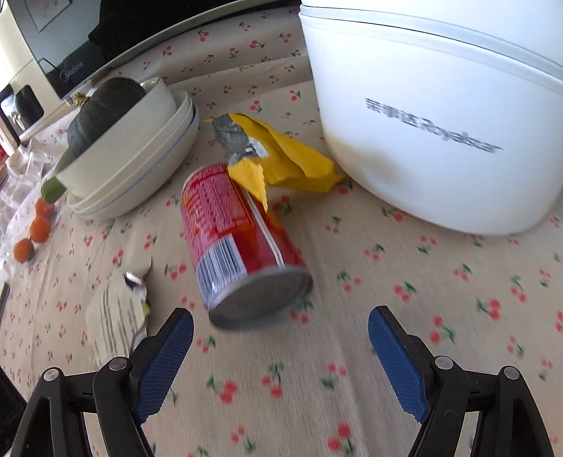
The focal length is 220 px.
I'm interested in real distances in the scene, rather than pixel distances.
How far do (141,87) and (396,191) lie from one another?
0.267 m

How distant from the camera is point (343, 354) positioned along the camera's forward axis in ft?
0.383

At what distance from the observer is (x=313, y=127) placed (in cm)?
23.7

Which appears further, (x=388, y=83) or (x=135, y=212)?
(x=135, y=212)

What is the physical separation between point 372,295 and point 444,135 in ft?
0.319

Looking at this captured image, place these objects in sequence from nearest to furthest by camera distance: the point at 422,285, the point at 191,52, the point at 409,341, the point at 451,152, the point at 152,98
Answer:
the point at 409,341 → the point at 451,152 → the point at 422,285 → the point at 152,98 → the point at 191,52

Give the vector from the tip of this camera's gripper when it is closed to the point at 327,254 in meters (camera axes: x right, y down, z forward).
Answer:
(0.029, -0.024, 0.025)

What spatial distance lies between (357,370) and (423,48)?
0.523 feet

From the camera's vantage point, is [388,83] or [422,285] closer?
[388,83]

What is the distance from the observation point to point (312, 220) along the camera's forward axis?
0.173 m

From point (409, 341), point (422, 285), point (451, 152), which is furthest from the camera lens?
point (422, 285)

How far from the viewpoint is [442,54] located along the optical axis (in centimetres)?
6.6

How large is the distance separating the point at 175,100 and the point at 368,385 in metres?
0.291

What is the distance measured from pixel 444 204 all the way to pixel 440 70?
0.083 m

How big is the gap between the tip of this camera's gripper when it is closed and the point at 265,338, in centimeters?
2.4

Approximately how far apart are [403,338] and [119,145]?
0.800ft

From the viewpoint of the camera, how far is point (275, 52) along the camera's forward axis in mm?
260

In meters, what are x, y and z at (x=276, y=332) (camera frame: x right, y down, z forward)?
(-0.002, 0.055, 0.133)

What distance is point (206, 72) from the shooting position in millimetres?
262

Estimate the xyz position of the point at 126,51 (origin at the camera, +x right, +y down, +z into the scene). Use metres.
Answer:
(-0.185, -0.224, 0.189)

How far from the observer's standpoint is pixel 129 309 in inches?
5.60

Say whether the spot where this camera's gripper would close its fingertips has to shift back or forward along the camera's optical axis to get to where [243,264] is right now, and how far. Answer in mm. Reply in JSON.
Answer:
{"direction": "back", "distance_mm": 23}

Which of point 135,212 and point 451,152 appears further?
point 135,212

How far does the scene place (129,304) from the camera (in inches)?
5.66

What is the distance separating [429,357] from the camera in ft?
0.225

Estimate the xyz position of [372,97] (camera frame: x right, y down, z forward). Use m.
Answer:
(0.051, -0.075, 0.111)

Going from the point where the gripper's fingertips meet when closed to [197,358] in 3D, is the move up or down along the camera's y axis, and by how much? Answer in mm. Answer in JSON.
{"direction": "down", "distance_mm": 39}
